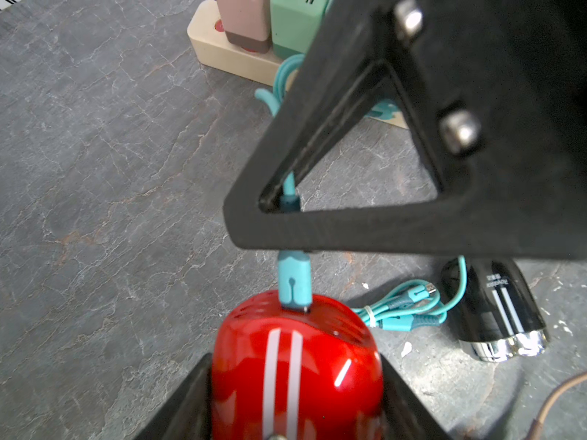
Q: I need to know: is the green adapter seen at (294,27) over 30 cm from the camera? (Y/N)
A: N
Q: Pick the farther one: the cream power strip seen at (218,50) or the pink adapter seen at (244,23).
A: cream power strip
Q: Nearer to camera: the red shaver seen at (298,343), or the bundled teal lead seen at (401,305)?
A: red shaver
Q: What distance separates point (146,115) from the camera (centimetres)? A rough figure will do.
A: 25
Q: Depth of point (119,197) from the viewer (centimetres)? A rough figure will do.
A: 23
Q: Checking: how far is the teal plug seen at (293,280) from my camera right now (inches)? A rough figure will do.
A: 3
